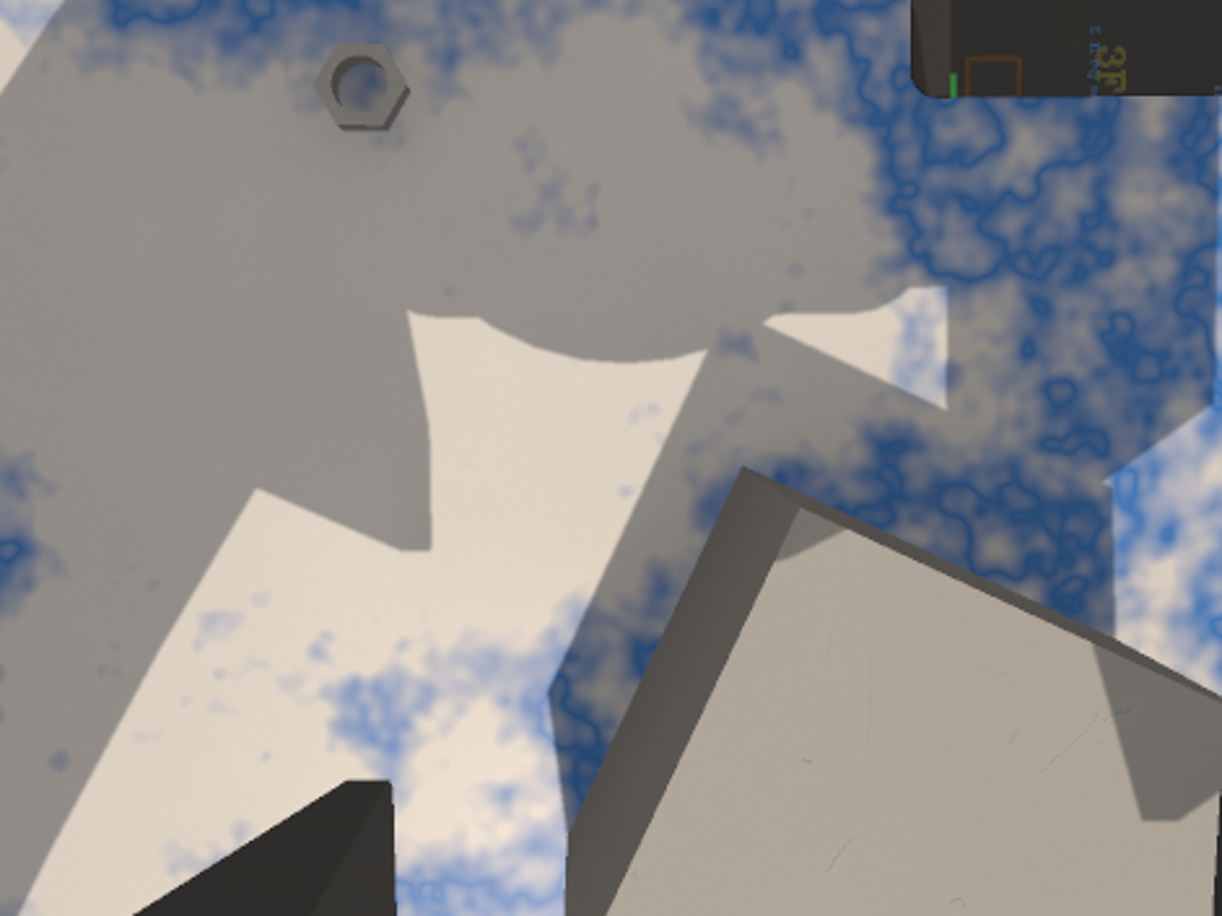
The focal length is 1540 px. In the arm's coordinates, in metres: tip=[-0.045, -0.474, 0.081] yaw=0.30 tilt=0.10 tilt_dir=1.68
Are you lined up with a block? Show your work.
Block: pixel (901, 746)
Spot straight below the gripper: (780, 805)
Gap right in the picture ≈ 0.010 m
Gap up in the picture ≈ 0.006 m
Picture right, in the arm's axes = (cos(yaw), sin(yaw)) = (cos(0.30), sin(0.30)) = (0.955, 0.296)
Picture up, in the arm's axes = (-sin(yaw), cos(yaw)) = (-0.296, 0.955)
Move = gap right · picture right + gap up · picture up = 0.010 · (0.955, 0.296) + 0.006 · (-0.296, 0.955) = (0.008, 0.009) m
Target = tip + move = (-0.045, -0.474) + (0.008, 0.009) = (-0.037, -0.465) m
Length of the move = √(0.008² + 0.009²) = 0.012 m
Lined up (within 0.02 m)? 0.012 < 0.02, so yes
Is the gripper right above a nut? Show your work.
Nut: pixel (341, 66)
Spot straight below the gripper: (780, 805)
Gap right in the picture ≈ -0.048 m
Gap up in the picture ≈ 0.076 m
Picture right, in the arm's axes = (cos(yaw), sin(yaw)) = (cos(0.30), sin(0.30)) = (0.955, 0.296)
Picture up, in the arm's axes = (-sin(yaw), cos(yaw)) = (-0.296, 0.955)
Move = gap right · picture right + gap up · picture up = -0.048 · (0.955, 0.296) + 0.076 · (-0.296, 0.955) = (-0.068, 0.058) m
Target = tip + move = (-0.045, -0.474) + (-0.068, 0.058) = (-0.113, -0.416) m
Length of the move = √((-0.068)² + 0.058²) = 0.089 m
Lined up (within 0.02 m)? 0.089 ≥ 0.02, so no
